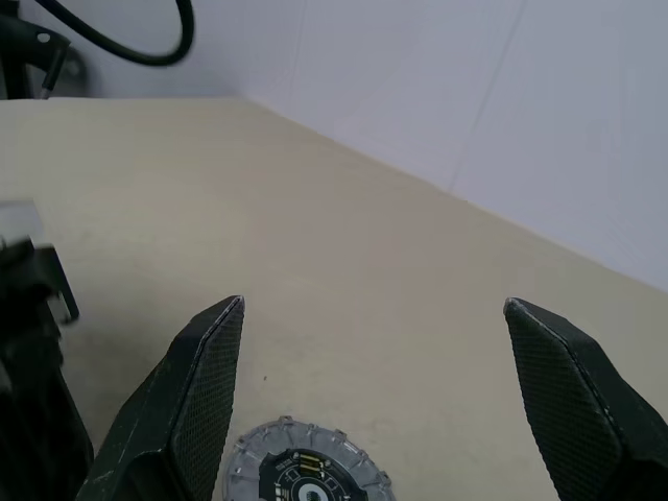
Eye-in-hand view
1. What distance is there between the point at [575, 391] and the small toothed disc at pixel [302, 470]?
roughly 14.5 cm
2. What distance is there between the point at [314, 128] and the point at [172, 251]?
roughly 54.7 cm
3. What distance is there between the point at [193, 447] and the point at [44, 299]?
roughly 9.7 cm
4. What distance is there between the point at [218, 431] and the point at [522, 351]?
roughly 7.1 cm
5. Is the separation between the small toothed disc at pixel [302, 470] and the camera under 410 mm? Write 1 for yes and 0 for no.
1
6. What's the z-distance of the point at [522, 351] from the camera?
That's 9.7 cm.
